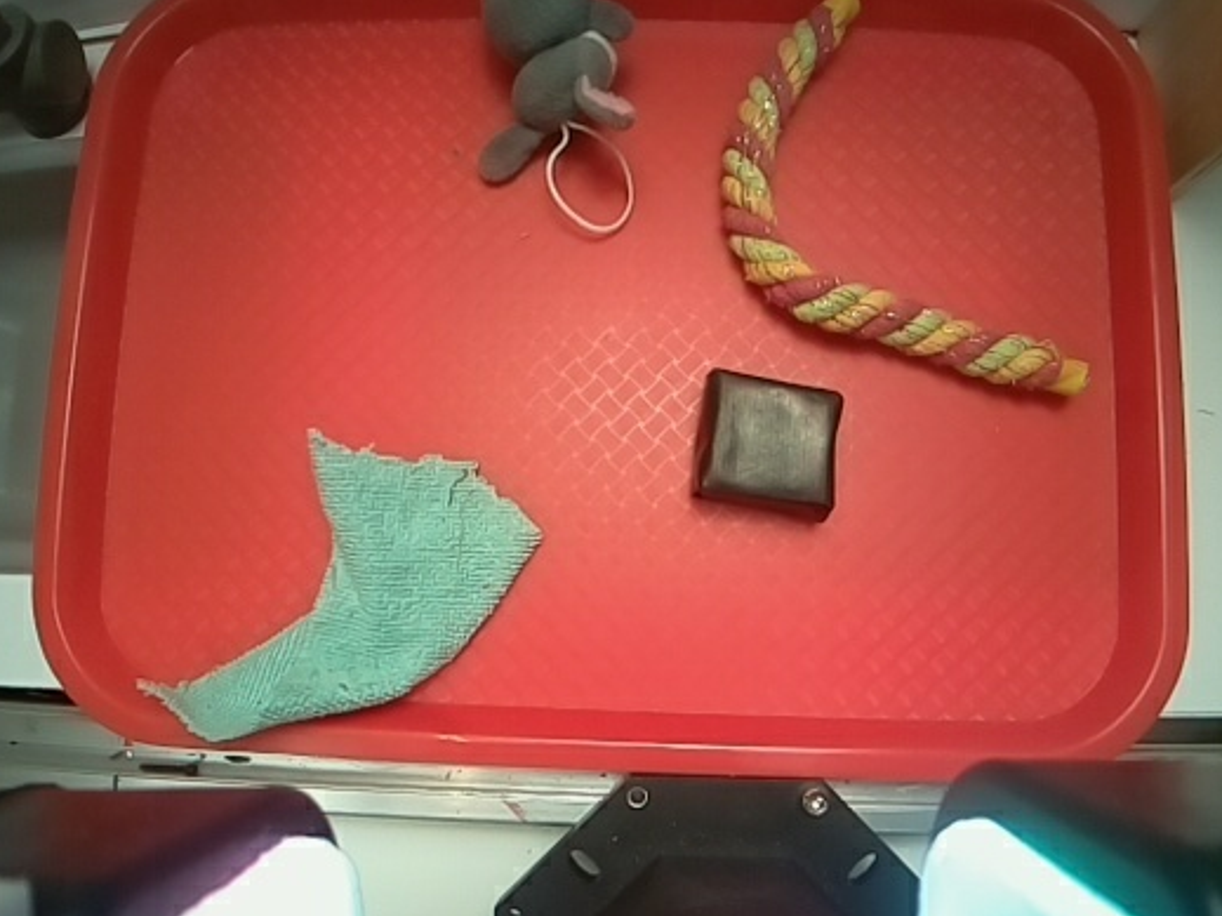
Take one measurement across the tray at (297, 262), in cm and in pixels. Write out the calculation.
Actual size: about 41.4 cm
Edge pixels: (52, 380), (1178, 380)
Apparent size = 1178 - 52 = 1126 px
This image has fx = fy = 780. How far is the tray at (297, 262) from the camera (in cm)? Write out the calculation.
Depth = focal length * actual size / apparent size = 780 * 41.4 / 1126 = 28.7 cm
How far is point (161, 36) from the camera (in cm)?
29.6
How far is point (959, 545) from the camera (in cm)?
27.8
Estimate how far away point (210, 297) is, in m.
0.294
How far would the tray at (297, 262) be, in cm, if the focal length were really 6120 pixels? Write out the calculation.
Depth = focal length * actual size / apparent size = 6120 * 41.4 / 1126 = 225.0 cm
